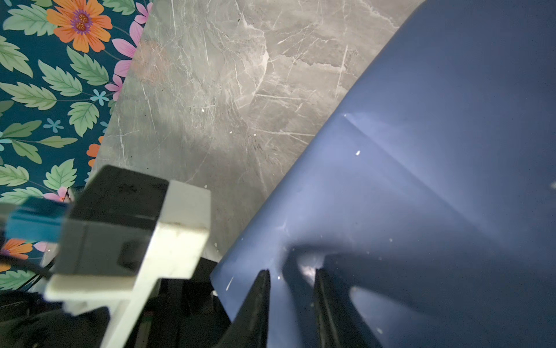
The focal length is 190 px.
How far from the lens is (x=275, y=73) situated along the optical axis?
228 mm

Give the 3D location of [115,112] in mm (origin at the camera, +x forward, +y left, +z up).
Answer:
(431, 392, 116)

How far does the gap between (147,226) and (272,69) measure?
21.1cm

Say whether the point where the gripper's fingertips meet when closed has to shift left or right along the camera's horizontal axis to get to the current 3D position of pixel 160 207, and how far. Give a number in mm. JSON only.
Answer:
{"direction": "left", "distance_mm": 48}

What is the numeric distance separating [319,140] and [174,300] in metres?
0.125

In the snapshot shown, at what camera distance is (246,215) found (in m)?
0.218

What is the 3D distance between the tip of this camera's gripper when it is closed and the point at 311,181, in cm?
4.6

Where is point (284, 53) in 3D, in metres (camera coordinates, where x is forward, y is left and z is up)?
(0.226, 0.008, 0.125)

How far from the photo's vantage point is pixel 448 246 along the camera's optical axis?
73 millimetres

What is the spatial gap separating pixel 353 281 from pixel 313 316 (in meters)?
0.025

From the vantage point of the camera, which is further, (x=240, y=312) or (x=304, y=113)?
(x=304, y=113)

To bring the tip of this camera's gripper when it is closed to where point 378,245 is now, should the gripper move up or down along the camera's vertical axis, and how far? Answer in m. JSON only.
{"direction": "up", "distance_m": 0.020}

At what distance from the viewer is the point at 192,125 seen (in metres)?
0.289

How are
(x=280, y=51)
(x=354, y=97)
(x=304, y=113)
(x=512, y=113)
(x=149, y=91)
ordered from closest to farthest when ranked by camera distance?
(x=512, y=113) → (x=354, y=97) → (x=304, y=113) → (x=280, y=51) → (x=149, y=91)

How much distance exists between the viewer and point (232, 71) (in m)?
0.265

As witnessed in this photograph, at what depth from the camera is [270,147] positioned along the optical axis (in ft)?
0.709

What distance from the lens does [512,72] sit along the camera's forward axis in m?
0.070

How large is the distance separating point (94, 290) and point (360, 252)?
0.101m

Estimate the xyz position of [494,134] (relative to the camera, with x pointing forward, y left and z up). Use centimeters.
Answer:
(7.0, -7.3, 1.1)

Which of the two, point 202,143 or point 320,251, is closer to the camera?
point 320,251

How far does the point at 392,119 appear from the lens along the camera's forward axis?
8.6 centimetres

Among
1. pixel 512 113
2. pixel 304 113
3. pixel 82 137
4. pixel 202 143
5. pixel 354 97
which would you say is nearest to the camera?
pixel 512 113

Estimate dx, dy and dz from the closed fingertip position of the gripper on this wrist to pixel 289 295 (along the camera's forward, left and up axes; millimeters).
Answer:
(4, 0, -10)

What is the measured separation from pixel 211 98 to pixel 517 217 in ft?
1.001

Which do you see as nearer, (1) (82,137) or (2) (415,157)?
(2) (415,157)

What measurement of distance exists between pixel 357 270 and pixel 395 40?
103 mm

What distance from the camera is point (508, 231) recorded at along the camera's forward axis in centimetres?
6.6
